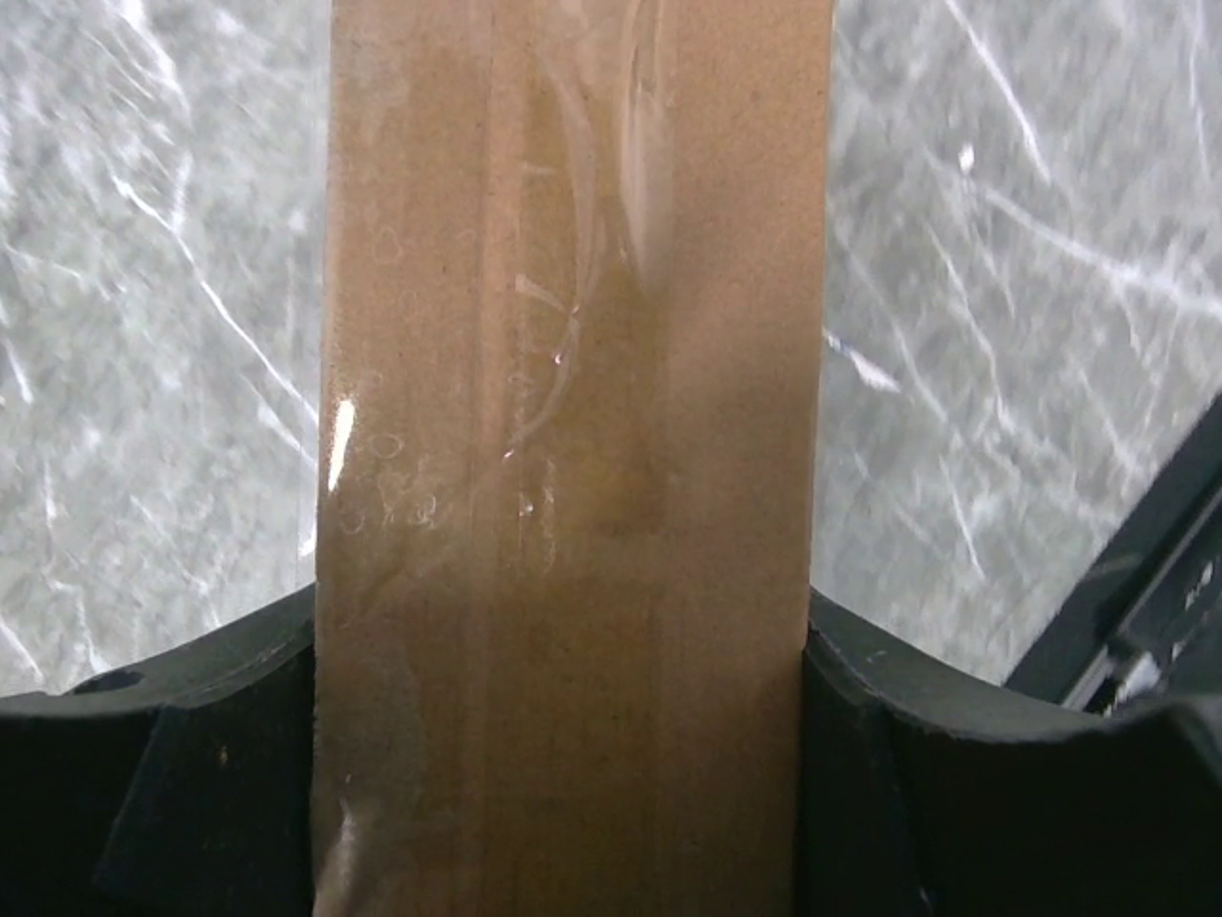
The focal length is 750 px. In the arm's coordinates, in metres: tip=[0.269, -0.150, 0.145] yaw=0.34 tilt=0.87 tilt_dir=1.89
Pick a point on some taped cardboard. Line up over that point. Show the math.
Taped cardboard: pixel (573, 384)
Spot straight below the gripper: (578, 551)
Offset right in the image ≈ 0.001 m
Offset up in the image ≈ 0.028 m
Image right, in the arm's axes = (cos(yaw), sin(yaw)) = (cos(0.34), sin(0.34)) = (0.943, 0.333)
Image up, in the arm's axes = (-sin(yaw), cos(yaw)) = (-0.333, 0.943)
Move = offset right · image right + offset up · image up = 0.001 · (0.943, 0.333) + 0.028 · (-0.333, 0.943) = (-0.008, 0.027) m
New position = tip + move = (0.269, -0.150) + (-0.008, 0.027) = (0.261, -0.123) m
Length of the move = √((-0.008)² + 0.027²) = 0.028 m
Lined up before moving (within 0.02 m)? 0.028 ≥ 0.02, so no
